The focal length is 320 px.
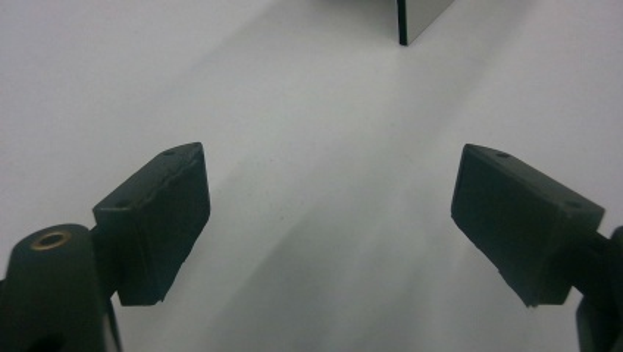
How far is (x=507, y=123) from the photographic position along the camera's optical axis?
149mm

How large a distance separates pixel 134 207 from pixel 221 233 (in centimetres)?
6.6

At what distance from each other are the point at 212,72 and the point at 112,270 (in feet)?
0.464

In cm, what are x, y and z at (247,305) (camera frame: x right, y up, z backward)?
(-2.3, -4.7, -11.5)

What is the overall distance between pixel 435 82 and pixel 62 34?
24.7 cm

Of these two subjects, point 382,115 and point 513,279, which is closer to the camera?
point 513,279

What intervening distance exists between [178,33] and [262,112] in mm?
97

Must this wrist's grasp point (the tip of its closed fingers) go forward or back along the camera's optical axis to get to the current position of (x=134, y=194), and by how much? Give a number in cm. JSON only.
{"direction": "back", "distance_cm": 3.7}

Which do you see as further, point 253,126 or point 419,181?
point 253,126

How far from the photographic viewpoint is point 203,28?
20.8cm

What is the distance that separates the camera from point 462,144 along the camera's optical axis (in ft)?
0.474

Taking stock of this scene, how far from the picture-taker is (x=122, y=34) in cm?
21.2

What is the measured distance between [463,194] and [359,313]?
53 millimetres

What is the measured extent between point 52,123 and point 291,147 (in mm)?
134

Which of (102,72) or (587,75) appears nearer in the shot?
(587,75)

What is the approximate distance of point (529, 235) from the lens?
0.073 meters

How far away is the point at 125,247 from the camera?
0.069m

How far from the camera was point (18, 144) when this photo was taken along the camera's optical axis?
16.5 cm

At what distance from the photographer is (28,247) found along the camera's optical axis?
0.063m

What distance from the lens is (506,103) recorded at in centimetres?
15.5

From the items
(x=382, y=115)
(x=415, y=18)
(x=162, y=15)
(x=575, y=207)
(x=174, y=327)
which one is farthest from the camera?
(x=162, y=15)

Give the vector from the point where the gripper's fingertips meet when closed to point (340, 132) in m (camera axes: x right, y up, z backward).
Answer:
(0.009, 0.016, -0.045)

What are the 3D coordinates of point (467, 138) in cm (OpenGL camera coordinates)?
(7.2, 1.7, -14.6)

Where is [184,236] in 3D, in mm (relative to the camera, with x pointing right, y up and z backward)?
(-34, -16, -85)

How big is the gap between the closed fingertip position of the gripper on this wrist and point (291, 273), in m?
0.044

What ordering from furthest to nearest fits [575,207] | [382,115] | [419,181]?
1. [382,115]
2. [419,181]
3. [575,207]

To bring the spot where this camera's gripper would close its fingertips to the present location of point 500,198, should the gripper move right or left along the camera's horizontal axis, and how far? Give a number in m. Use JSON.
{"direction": "right", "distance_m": 0.044}
